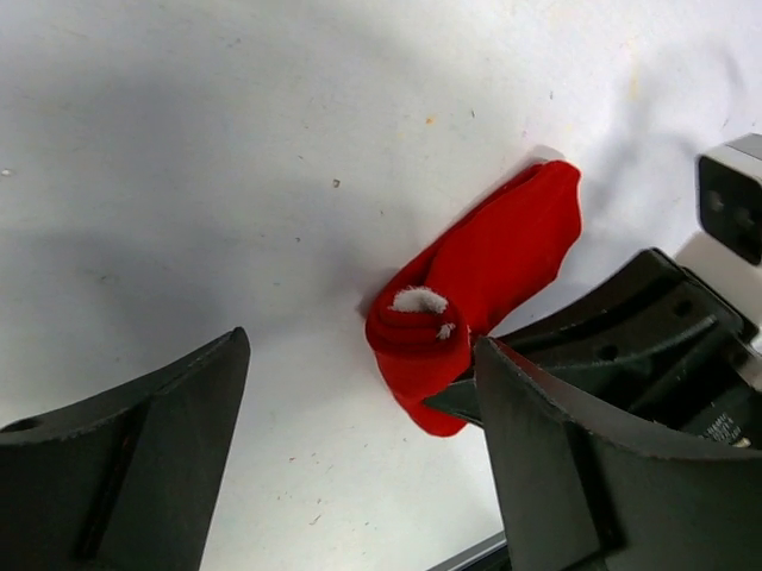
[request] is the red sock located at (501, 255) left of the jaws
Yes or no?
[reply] No.
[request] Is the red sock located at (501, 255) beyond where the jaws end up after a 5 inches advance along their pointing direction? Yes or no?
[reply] No.
